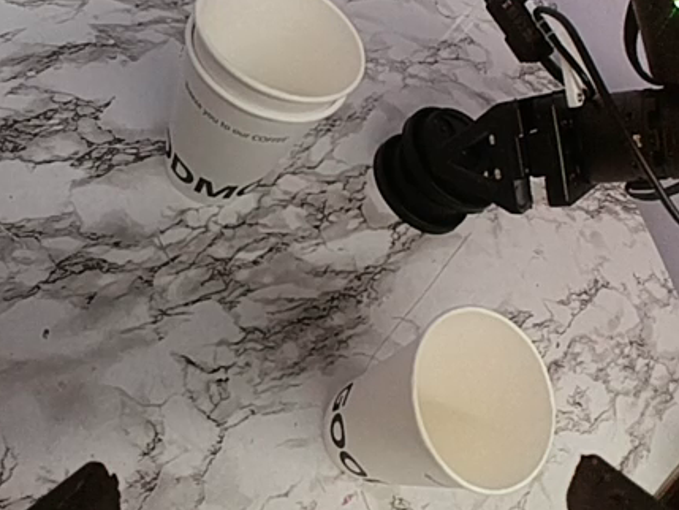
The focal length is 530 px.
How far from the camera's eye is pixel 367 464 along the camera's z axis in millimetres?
263

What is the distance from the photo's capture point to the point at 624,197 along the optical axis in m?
0.603

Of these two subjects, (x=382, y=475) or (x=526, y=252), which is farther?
(x=526, y=252)

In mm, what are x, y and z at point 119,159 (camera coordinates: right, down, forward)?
(-137, -58, 309)

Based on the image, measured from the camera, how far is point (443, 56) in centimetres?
53.0

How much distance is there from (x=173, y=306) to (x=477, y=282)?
23.5 cm

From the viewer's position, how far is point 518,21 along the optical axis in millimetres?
299

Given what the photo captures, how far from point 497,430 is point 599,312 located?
11.23 inches

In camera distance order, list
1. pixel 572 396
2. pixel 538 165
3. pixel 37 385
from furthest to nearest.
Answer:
pixel 572 396 → pixel 538 165 → pixel 37 385

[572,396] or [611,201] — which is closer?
[572,396]

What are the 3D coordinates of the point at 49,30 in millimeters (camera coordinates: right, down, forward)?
(-206, -155, 317)

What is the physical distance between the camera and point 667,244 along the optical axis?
0.646m

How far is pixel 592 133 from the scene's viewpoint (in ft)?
0.930

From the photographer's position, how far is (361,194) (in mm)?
391

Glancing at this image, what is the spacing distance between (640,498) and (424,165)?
0.311 meters

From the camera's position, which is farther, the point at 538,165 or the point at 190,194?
the point at 190,194

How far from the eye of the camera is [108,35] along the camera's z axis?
34.0 cm

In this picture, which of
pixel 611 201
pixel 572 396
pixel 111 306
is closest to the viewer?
pixel 111 306

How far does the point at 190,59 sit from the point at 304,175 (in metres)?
0.154

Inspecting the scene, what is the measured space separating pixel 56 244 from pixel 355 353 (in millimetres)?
191

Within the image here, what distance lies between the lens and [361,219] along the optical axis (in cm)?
38.1

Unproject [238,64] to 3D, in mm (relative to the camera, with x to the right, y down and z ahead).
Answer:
(-55, -102, 271)

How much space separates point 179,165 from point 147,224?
0.040 metres
